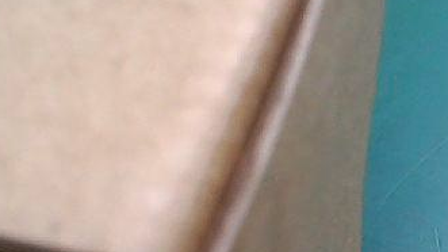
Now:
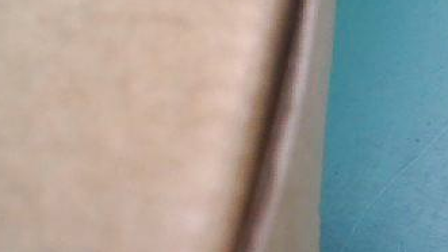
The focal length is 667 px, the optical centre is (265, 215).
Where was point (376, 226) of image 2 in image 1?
[403, 210]
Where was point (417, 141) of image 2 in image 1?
out of view
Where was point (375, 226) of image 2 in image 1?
[401, 210]
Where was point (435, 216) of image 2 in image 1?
out of view
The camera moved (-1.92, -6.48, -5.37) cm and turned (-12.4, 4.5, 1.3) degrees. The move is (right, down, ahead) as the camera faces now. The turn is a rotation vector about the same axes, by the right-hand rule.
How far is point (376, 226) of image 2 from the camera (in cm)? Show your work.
In image 1: (403, 210)
Lens distortion: small
Without the rotation = (403, 210) rotated by (12.4, -4.5, -1.3) degrees = (350, 61)
Disparity in y = 61 - 226 = -165 px
Pixels from centre = 61 - 215 = -154 px
Depth = (focal length × move down - pixels from centre × move ahead) / disparity = (667 × (-6.48) - (-154) × (-5.37)) / (-165) = (-4322.16 - 826.98) / (-165) = -5149.14 / (-165) = 31.2 cm
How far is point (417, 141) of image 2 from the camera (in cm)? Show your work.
In image 1: out of view, so can't triangulate
Estimated depth ≈ 31.8 cm
